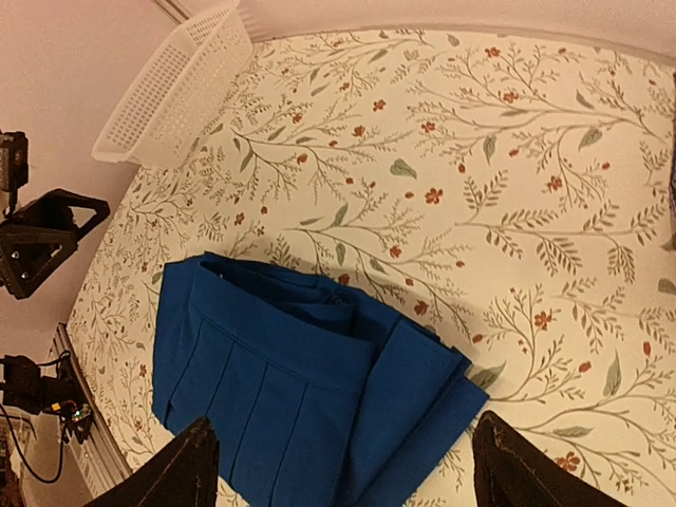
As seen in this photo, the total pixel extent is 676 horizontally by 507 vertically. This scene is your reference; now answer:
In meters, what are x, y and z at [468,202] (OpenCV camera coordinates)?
(0.109, -0.042, 0.291)

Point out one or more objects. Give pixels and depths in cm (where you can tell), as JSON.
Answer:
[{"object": "garment", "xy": [296, 391], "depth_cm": 25.3}, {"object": "white mesh basket", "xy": [180, 85]}]

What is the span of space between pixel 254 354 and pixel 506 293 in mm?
204

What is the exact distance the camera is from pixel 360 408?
0.240 metres

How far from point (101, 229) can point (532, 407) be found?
2.612 ft

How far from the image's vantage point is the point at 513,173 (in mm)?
279

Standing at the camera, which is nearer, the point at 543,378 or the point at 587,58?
the point at 543,378

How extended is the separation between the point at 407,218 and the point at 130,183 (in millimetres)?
647

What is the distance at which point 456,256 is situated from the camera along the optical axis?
28.1 cm

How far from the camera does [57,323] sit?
0.638 meters

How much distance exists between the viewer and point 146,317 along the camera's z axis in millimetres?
457

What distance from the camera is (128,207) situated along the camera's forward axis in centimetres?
61.5

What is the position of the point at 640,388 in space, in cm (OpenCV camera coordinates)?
(20.7, 9.4, 17.5)

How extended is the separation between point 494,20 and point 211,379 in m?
0.498

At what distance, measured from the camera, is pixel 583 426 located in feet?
0.616

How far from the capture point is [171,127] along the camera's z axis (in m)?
0.492

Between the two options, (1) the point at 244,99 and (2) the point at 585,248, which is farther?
(1) the point at 244,99

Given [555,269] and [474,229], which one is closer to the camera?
[555,269]
